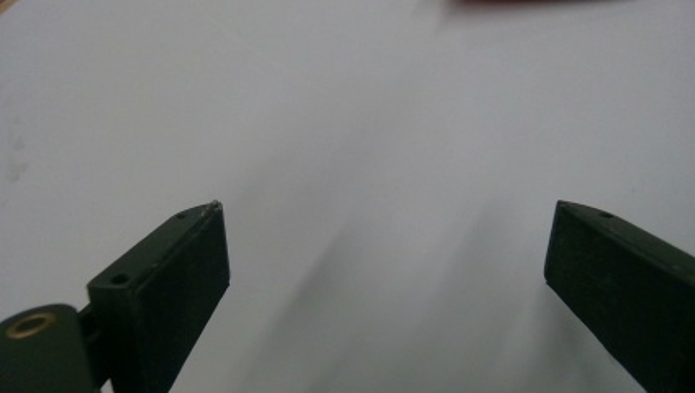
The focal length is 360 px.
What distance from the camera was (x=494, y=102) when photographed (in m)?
0.141

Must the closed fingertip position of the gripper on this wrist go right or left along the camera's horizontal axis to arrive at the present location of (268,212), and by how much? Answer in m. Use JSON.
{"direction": "left", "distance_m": 0.042}

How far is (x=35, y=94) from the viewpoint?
0.225 m

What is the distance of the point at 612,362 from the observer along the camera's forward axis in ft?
0.320

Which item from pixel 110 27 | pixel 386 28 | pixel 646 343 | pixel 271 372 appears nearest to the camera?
pixel 646 343

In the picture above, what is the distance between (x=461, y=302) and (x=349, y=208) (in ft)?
0.169

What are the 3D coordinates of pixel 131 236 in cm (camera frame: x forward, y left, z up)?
(15.7, 9.6, -1.8)

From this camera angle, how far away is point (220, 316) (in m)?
0.131

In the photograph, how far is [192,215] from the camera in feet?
0.281

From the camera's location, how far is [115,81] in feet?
0.691

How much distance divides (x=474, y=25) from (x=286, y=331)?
15.2cm

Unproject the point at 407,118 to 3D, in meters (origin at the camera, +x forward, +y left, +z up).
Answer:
(0.148, -0.025, 0.032)

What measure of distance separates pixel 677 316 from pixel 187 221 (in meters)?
0.098

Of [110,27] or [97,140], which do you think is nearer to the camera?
[97,140]

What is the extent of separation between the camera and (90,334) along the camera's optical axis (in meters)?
0.060

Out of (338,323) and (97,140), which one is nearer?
(338,323)

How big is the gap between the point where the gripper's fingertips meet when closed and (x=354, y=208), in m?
0.024

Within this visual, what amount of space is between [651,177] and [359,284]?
4.02 inches

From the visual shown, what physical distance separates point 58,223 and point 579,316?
0.215 meters

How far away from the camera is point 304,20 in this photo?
19.1 cm

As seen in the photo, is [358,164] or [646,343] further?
[358,164]

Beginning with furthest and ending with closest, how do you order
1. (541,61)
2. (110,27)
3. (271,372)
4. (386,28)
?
(110,27) > (386,28) > (541,61) > (271,372)

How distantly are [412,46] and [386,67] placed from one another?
0.016 m

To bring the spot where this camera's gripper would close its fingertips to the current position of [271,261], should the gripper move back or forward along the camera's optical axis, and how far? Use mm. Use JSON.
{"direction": "forward", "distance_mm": 22}

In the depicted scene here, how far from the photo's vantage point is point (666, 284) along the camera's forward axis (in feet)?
0.200

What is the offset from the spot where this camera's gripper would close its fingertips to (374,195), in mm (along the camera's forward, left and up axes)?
(23, -1, 8)

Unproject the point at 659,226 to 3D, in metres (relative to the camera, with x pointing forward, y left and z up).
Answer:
(0.108, -0.096, -0.009)
